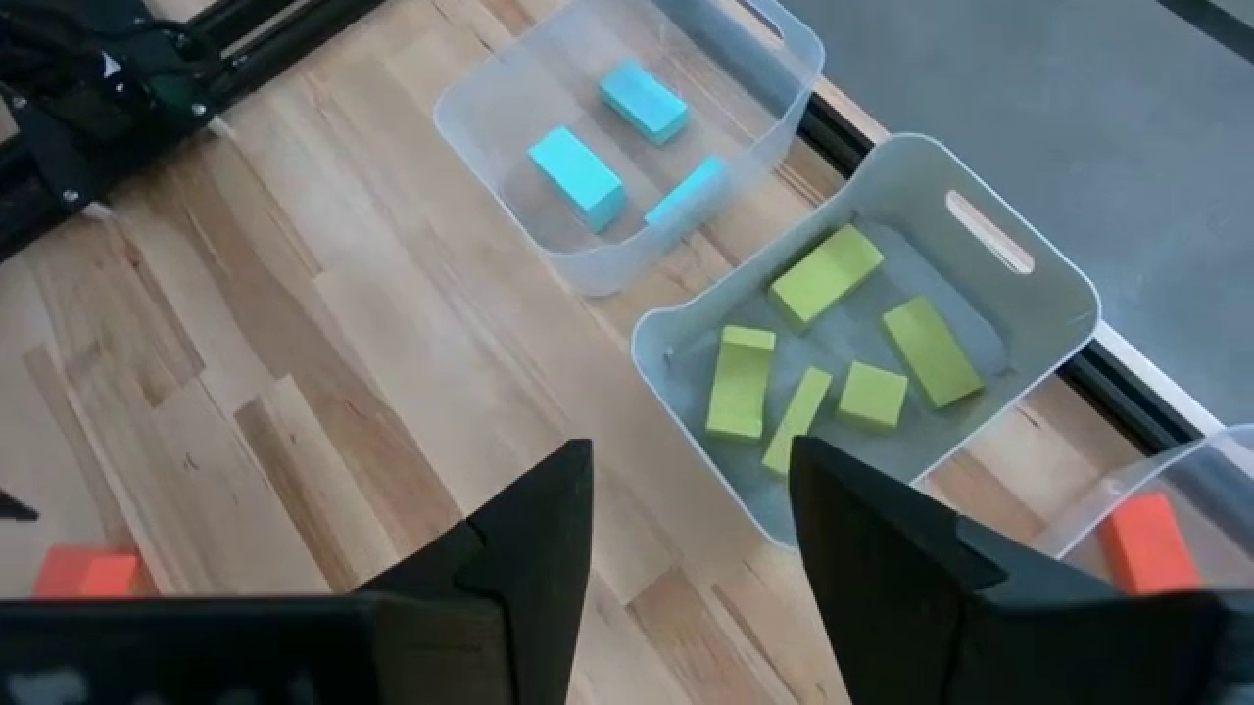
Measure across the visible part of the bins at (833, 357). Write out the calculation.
Real size ≈ 20.7 cm
Edges: (702, 453), (1024, 220)
Apparent size = √((1024 - 702)² + (453 - 220)²) = 397 px
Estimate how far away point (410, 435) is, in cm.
39.2
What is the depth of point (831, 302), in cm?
36.4
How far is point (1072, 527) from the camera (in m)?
0.332
